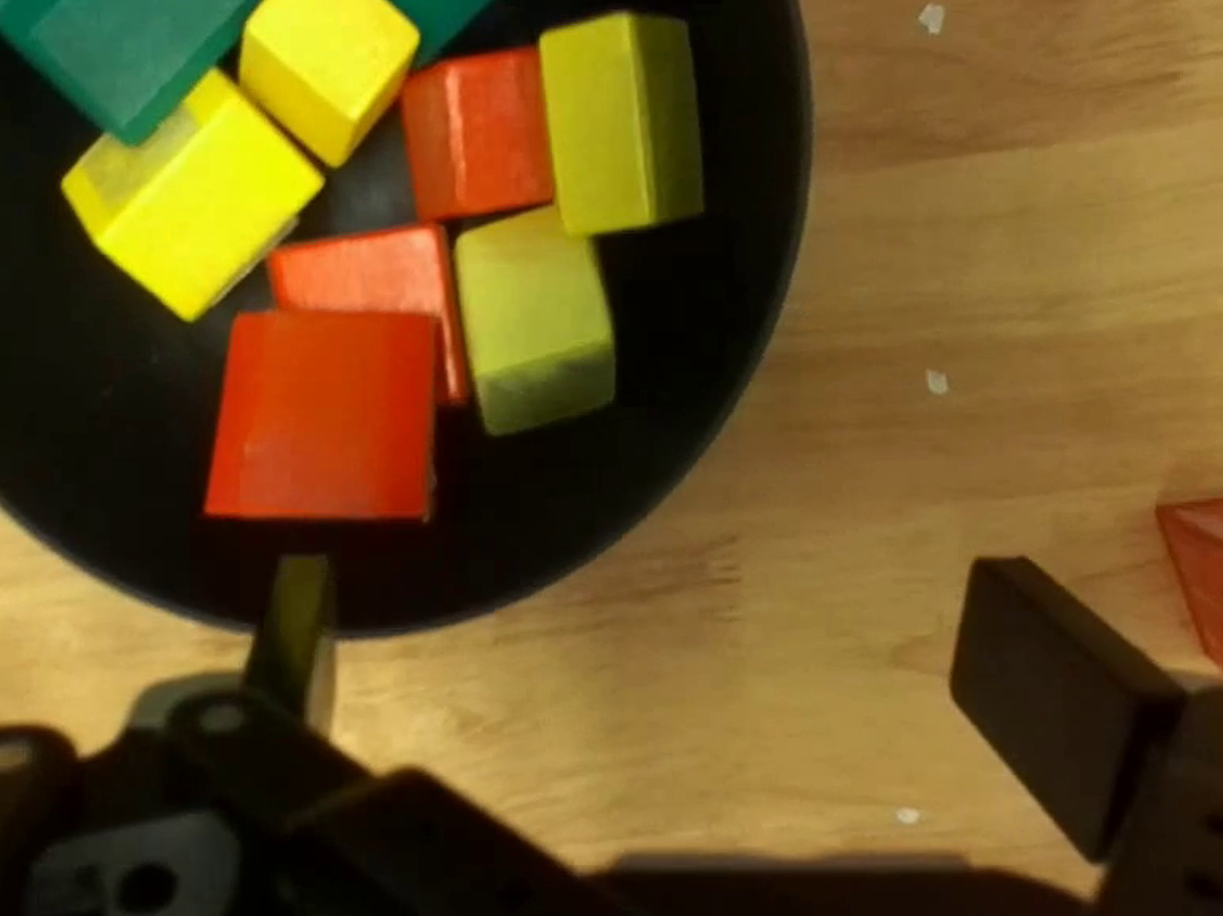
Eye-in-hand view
Imagine someone sliding the bright yellow block seen at x=330, y=53 over to the yellow-green block seen at x=621, y=121. Right or left, in the image?
1) right
2) left
1) right
For the large red block seen at x=323, y=417 to reach the green block seen at x=143, y=27, which vertical direction in the image does it need to move?
1) up
2) down
1) up
Which 3D move takes the bright yellow block seen at x=330, y=53 to the large red block seen at x=323, y=417, stated as camera left/right, up/down and forward/back distances?
1) 0.0 inches left, 2.7 inches up, 0.1 inches back
2) 0.0 inches left, 2.7 inches down, 0.1 inches back
2) 0.0 inches left, 2.7 inches down, 0.1 inches back
The bright yellow block seen at x=330, y=53 is the destination. Which way should the green block seen at x=143, y=27 be pushed: left or right?
1) left
2) right
2) right
Is the yellow-green block seen at x=621, y=121 under 0.5 inches wide?
1) Yes
2) No
2) No
which way does the yellow-green block seen at x=621, y=121 move in the image to get to the large red block seen at x=323, y=417, up or down?
1) up
2) down
2) down
